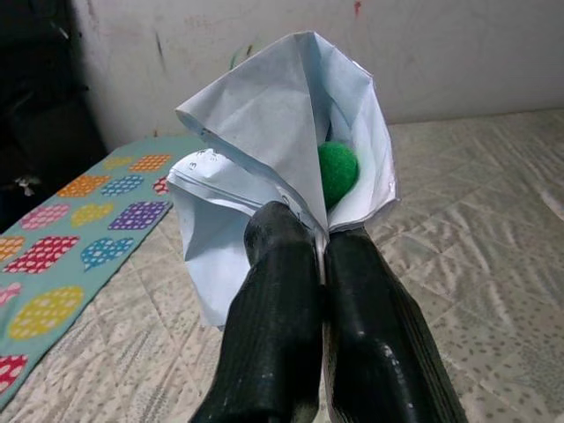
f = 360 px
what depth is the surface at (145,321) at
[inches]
I'd estimate 25.0 inches.
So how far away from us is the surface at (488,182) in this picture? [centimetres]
Roughly 84.5 centimetres.
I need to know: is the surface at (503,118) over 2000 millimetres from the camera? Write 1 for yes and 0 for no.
0
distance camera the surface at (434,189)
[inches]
I'd estimate 33.7 inches.
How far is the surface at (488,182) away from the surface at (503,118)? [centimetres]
roughly 42.6 centimetres
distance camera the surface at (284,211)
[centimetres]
It's roughly 8.9 centimetres from the lens.
